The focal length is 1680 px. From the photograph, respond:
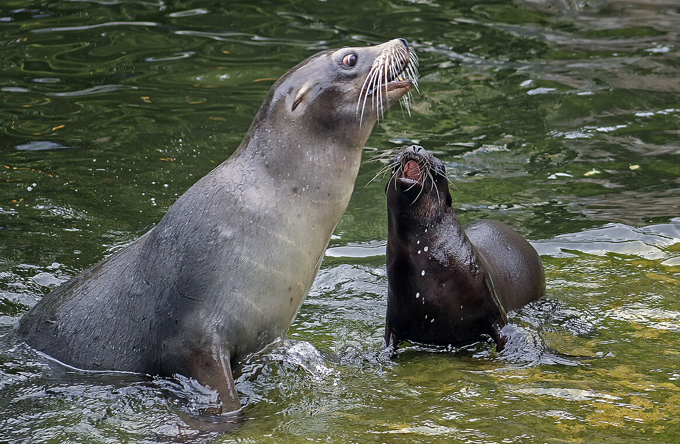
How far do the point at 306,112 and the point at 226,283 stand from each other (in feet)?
4.13

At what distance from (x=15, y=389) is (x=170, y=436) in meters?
1.53

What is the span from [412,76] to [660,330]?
92.0 inches

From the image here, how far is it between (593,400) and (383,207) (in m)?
8.05

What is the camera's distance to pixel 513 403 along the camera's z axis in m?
8.34

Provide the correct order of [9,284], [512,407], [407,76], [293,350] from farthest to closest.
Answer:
[407,76]
[9,284]
[293,350]
[512,407]

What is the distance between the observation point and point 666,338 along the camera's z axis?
1034cm

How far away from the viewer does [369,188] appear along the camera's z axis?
56.5ft

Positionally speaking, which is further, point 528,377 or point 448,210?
point 448,210

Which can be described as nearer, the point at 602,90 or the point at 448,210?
the point at 448,210

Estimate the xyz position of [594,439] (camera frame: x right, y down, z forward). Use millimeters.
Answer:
(1107, 946, 7309)

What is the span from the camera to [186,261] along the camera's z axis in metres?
8.90

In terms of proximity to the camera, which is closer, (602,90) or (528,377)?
(528,377)

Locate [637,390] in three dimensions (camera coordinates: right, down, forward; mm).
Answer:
(1517, 860, 8571)

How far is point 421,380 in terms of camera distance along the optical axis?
932 cm

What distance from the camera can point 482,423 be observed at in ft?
25.6

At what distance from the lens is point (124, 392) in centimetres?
887

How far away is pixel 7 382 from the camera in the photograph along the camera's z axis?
9.30 meters

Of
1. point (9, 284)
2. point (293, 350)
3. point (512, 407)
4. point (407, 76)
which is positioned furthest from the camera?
point (407, 76)

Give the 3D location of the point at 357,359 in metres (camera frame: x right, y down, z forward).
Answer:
(0.10, 0.84, 10.29)

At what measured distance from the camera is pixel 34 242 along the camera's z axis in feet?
45.1

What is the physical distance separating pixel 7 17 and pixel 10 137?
25.6 feet

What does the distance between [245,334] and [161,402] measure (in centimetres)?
57
